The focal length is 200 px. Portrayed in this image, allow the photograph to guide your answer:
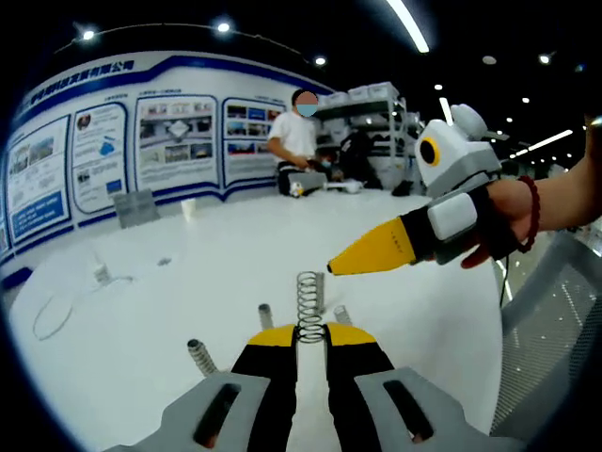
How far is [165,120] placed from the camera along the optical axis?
142.9cm

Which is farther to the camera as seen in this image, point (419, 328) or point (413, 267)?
point (413, 267)

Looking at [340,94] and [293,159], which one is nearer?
[293,159]

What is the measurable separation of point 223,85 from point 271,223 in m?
2.193

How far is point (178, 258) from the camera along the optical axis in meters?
0.402

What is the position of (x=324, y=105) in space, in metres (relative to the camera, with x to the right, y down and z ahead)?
(0.262, -1.767, 2.428)

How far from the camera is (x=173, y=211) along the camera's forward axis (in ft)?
5.881

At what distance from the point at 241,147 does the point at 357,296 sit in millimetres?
2375

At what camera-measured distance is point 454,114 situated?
0.117 m

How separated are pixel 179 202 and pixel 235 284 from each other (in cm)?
198.9

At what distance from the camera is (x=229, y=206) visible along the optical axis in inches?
38.89

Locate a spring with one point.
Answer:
(309, 301)

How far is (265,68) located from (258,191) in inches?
71.10

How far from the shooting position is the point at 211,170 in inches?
78.84

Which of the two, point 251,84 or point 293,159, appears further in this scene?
point 251,84

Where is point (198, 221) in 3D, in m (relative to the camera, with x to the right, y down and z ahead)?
(-0.431, -0.036, 0.719)

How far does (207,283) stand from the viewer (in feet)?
1.018

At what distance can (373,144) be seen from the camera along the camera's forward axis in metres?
2.187
